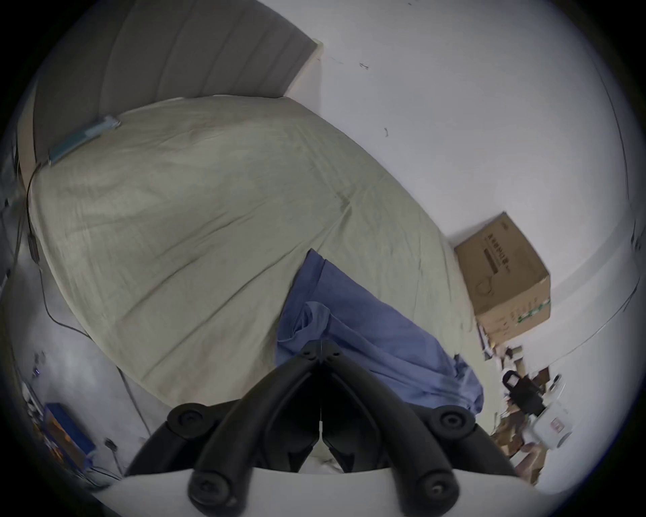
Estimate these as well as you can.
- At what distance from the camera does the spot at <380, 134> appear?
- 0.895 m.
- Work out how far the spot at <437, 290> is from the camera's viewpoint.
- 0.540 m.
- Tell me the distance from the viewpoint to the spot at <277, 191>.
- 0.310 m.
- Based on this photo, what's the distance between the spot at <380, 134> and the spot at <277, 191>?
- 0.919 m.
